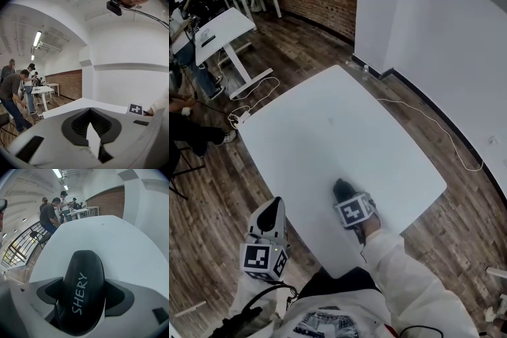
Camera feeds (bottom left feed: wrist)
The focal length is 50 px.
By what amount is pixel (x=105, y=209) deeper than pixel (x=57, y=247) in inches? Tell me briefly.
=> Just about 52.6 in.
How far from pixel (x=71, y=251) is pixel (x=105, y=209) in inches? Tell me briefly.
=> Straight line: 96.2 in.
Identify the one closer to the camera: pixel (x=51, y=245) or pixel (x=71, y=251). Tell me briefly.
=> pixel (x=71, y=251)
Of pixel (x=64, y=266) and pixel (x=85, y=237), which sits deeper in the scene? Tell me briefly.
=> Pixel (x=85, y=237), it's more distant.
What's the camera depth reading for pixel (x=70, y=241) in inches? Tell me briefly.
=> 8.9 in or so.
